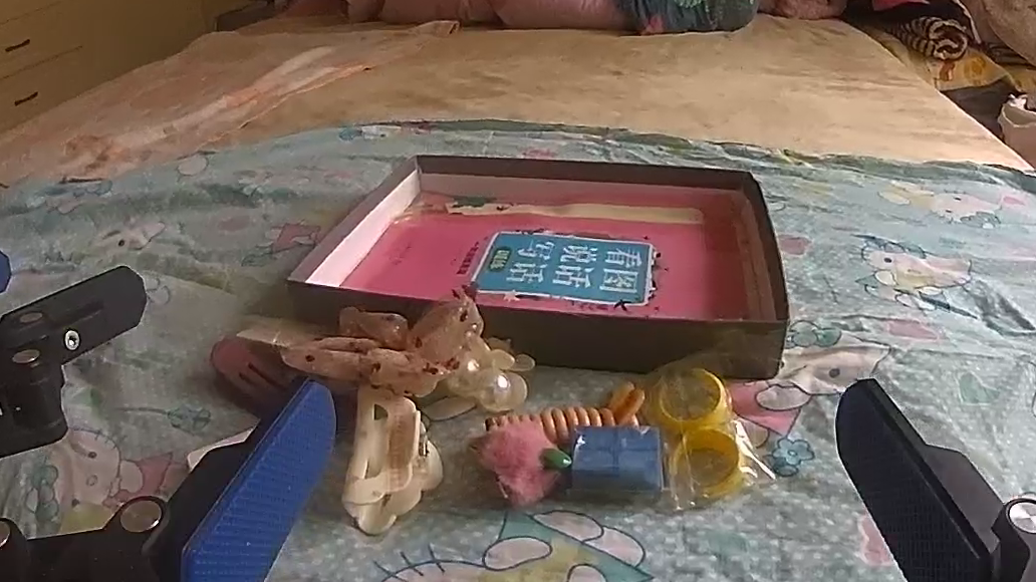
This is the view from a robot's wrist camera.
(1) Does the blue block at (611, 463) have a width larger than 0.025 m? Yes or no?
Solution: yes
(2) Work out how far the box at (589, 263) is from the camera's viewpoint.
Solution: 44.3 cm
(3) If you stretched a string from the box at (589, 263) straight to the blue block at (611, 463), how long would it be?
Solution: 19.7 cm
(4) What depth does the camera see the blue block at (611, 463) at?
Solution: 26.3 cm
